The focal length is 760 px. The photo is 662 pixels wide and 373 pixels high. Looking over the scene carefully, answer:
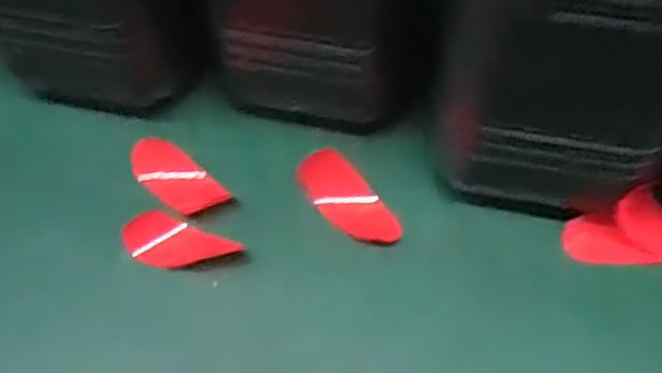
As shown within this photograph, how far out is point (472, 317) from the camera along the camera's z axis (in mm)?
245

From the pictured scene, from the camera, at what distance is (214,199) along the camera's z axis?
26.4cm

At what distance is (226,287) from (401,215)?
6.4cm

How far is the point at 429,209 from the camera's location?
26.1cm

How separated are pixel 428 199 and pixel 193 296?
8.6 centimetres

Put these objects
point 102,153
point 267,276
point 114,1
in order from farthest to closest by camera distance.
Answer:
point 102,153 → point 267,276 → point 114,1

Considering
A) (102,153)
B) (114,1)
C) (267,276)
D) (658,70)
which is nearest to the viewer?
(658,70)

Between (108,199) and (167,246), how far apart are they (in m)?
0.029

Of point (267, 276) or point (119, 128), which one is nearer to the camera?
point (267, 276)

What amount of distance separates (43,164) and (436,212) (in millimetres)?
142

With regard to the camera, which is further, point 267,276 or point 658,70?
point 267,276

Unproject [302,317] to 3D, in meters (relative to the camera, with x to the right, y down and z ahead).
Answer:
(-0.009, 0.042, 0.243)

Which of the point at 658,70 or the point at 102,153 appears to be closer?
the point at 658,70

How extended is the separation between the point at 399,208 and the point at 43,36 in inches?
5.13

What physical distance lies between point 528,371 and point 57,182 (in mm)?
173

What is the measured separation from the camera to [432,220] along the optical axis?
0.851ft

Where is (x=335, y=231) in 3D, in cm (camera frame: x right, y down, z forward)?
(0.1, 1.5, 25.8)

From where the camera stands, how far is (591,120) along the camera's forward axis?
200 mm

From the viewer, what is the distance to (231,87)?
28.0 centimetres

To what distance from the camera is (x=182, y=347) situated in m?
0.239

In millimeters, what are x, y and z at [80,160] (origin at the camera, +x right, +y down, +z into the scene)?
(-91, -10, 275)

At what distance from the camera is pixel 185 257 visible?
0.839 ft

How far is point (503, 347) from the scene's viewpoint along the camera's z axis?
240 mm
